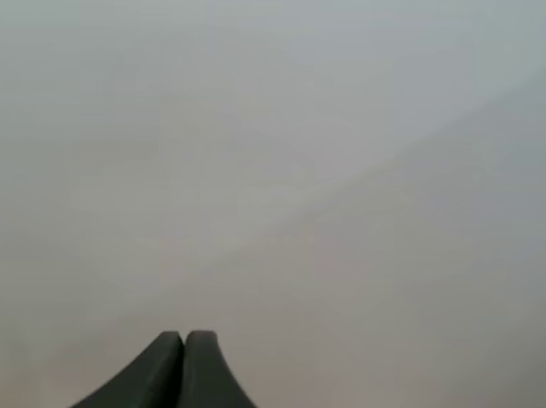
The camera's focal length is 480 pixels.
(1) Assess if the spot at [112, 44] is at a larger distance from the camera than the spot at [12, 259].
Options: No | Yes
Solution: No
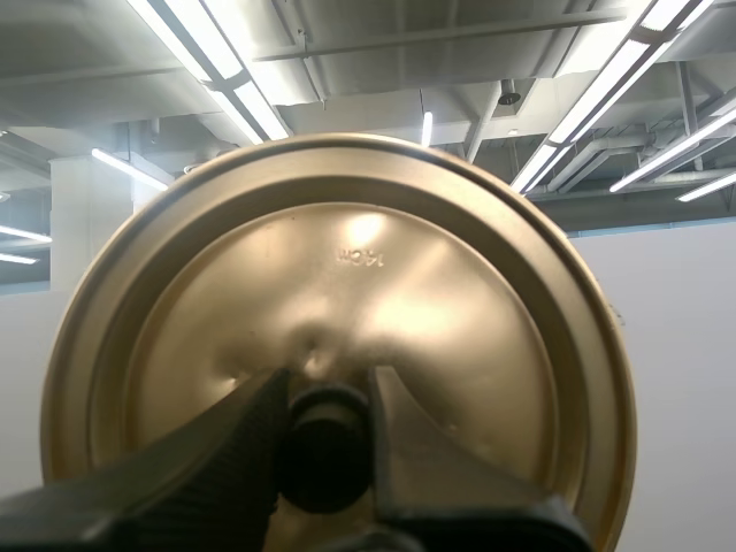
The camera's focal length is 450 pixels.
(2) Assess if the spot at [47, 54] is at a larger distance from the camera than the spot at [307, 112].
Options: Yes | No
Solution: No
